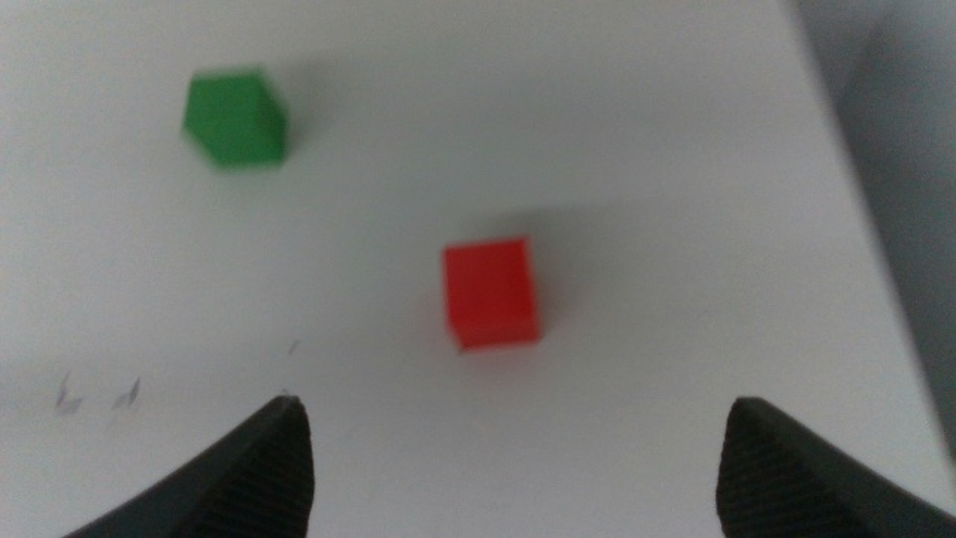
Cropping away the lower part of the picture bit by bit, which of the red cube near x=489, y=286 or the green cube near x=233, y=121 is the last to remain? the green cube
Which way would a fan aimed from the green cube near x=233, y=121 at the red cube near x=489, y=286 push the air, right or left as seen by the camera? right
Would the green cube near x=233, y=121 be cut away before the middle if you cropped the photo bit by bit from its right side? no
